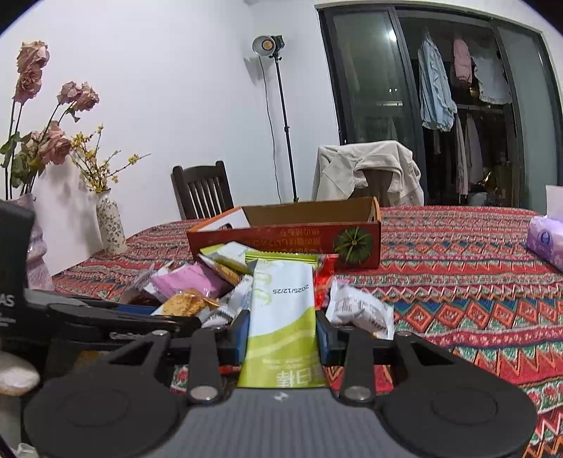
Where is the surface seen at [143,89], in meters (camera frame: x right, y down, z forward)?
(-0.577, -0.684, 0.813)

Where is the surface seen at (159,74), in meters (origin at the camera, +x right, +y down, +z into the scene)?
(-0.554, -0.811, 0.877)

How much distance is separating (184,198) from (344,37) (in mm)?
1917

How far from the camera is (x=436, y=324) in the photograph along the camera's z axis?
0.735 feet

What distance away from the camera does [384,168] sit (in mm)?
1150

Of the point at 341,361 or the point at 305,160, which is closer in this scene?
the point at 341,361

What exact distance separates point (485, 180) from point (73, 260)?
13.894 ft

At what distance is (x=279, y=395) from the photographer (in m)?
0.056

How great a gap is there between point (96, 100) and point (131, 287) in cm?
57.1

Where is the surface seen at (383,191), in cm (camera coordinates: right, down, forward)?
(50.6, -31.4, 121.3)

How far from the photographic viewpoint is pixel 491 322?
0.200 meters

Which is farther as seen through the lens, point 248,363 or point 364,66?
point 364,66

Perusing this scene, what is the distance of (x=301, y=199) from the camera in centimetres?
200.6

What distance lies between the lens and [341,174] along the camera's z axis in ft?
4.066

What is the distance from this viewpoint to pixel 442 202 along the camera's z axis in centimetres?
295.5

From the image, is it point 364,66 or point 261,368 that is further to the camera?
point 364,66

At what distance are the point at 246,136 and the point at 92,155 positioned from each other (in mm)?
1210

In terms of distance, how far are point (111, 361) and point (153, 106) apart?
3.819 ft

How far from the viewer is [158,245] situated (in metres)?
0.682

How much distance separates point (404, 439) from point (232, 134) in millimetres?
1653

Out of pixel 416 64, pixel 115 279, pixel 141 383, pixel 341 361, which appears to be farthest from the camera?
pixel 416 64

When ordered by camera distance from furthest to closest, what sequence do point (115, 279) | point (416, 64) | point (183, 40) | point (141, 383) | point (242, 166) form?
point (416, 64)
point (242, 166)
point (183, 40)
point (115, 279)
point (141, 383)

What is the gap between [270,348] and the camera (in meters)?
0.112
